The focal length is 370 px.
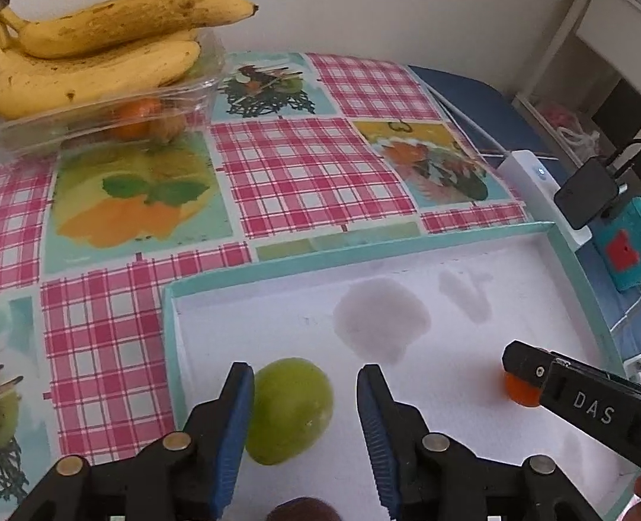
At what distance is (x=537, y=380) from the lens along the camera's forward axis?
0.160 meters

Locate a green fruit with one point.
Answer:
(290,411)

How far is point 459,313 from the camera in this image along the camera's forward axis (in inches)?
8.56

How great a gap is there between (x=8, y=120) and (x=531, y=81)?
659 mm

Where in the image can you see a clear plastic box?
(95, 121)

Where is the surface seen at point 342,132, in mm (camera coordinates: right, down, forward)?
(19, -108, 295)

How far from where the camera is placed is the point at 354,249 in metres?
0.189

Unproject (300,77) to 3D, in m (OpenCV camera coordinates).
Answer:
(-0.018, -0.181, 0.329)

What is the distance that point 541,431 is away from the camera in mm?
188

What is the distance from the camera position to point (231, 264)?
19.3 centimetres

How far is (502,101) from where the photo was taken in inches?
18.26

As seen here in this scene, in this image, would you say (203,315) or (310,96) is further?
(310,96)

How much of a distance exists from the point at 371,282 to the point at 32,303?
19.5cm

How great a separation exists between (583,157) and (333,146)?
42.9cm

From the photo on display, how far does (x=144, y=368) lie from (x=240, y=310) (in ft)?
0.190

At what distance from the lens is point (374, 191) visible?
9.84 inches

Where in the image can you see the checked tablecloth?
(106, 334)

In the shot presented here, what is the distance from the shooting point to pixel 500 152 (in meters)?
0.358

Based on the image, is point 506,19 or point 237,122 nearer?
point 237,122

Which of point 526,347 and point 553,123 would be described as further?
point 553,123
